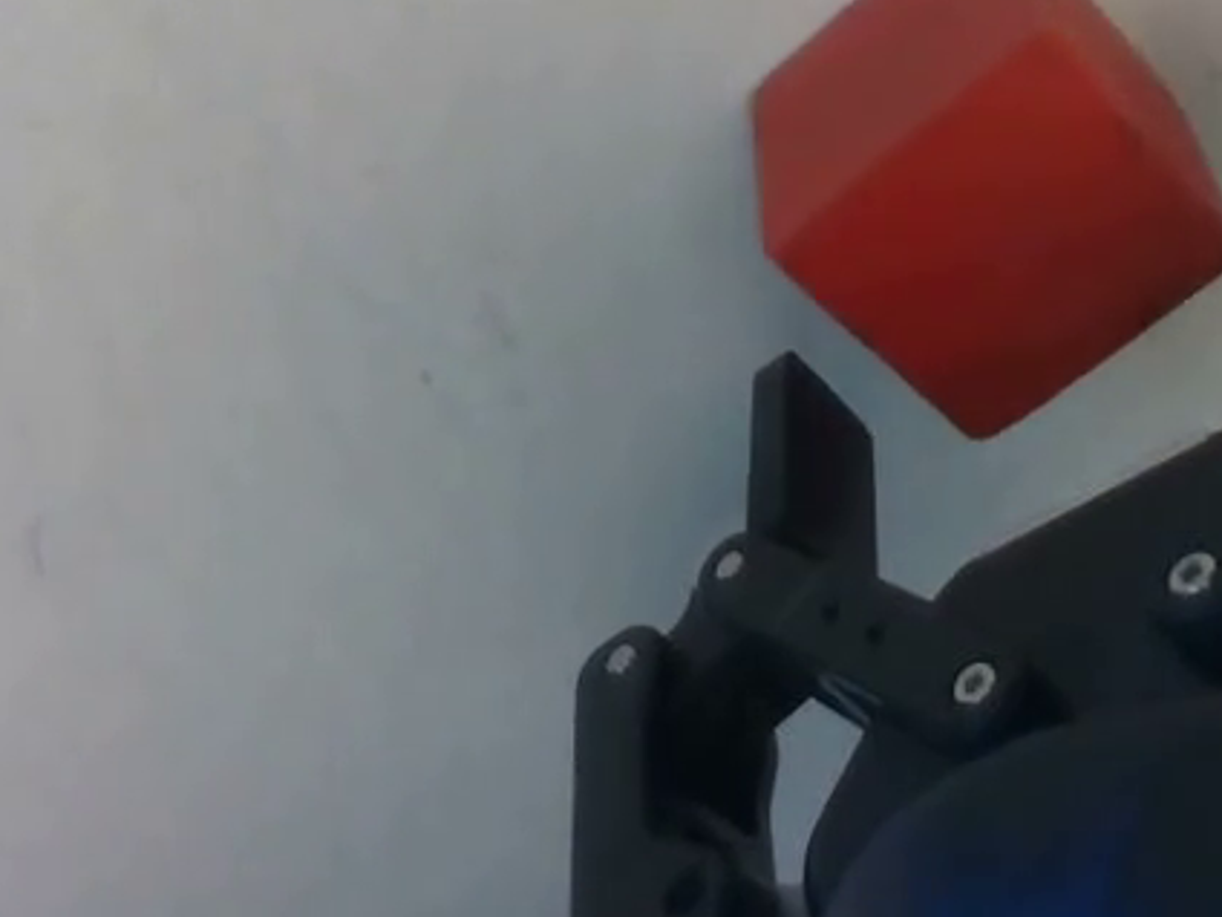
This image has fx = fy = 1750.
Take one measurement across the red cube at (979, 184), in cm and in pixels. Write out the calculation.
True size: about 6.6 cm
Endpoints: (838, 15), (1117, 349)
Size in the image = sqrt((1117 - 838)^2 + (349 - 15)^2) = 435 px
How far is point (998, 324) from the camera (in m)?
0.248
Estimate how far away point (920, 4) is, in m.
0.249
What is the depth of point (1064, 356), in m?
0.253
